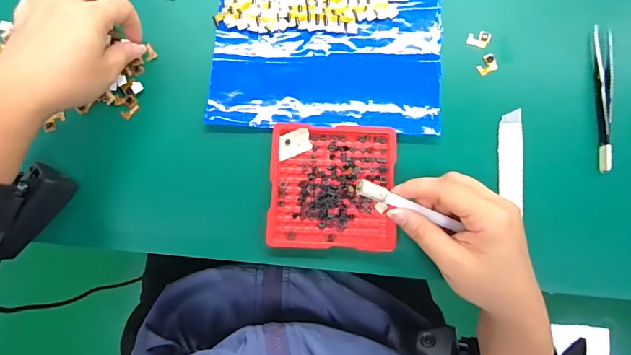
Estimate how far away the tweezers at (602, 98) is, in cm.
35.1
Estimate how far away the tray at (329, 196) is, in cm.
33.8
